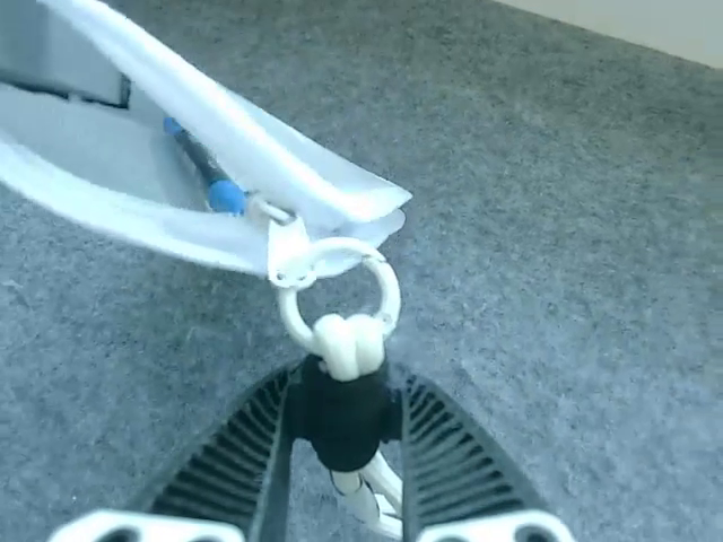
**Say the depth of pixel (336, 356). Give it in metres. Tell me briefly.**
Looking through the camera, pixel (336, 356) is about 0.102m away.

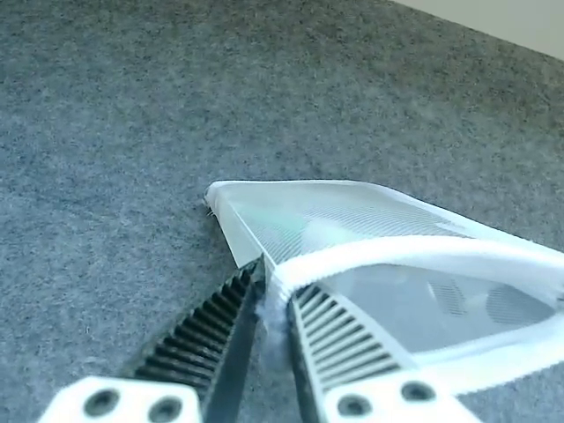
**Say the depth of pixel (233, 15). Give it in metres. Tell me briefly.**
Looking through the camera, pixel (233, 15) is about 0.368m away.

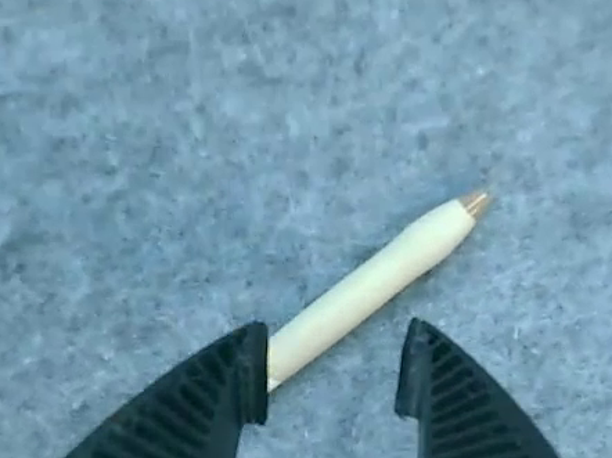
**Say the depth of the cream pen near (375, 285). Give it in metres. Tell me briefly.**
Looking through the camera, the cream pen near (375, 285) is about 0.146m away.

